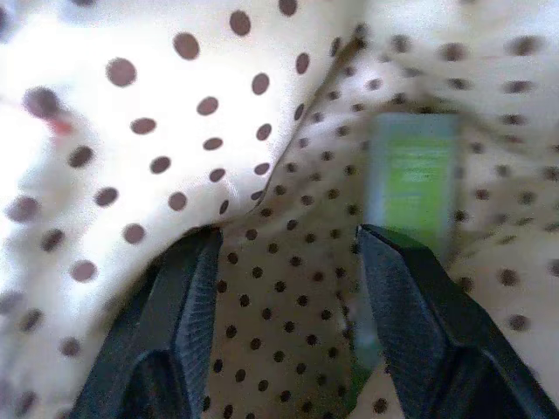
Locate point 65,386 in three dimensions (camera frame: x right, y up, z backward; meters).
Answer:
(-0.041, -0.035, -0.066)

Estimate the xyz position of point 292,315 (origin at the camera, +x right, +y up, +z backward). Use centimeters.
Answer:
(0.7, -3.7, -11.8)

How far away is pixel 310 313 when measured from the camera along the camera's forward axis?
0.118 metres

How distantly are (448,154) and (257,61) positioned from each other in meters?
0.065

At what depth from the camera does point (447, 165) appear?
0.103 m

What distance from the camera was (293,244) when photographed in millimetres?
122

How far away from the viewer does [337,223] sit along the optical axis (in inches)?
4.77

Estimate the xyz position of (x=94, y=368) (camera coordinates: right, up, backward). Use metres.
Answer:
(-0.032, -0.028, -0.060)

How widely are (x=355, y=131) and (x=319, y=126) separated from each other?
0.013 metres

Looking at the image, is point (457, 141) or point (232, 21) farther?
point (457, 141)

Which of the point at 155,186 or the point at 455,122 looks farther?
the point at 455,122

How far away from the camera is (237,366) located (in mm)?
109

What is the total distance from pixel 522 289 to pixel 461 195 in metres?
0.035

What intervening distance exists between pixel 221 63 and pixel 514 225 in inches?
3.54

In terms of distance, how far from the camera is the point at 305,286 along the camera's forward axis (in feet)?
0.394

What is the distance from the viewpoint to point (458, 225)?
0.339ft

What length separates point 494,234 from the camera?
3.82 inches

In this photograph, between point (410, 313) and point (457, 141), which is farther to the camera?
point (457, 141)

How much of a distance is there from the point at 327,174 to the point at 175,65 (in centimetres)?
7.0

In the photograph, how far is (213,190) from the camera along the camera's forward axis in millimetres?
83
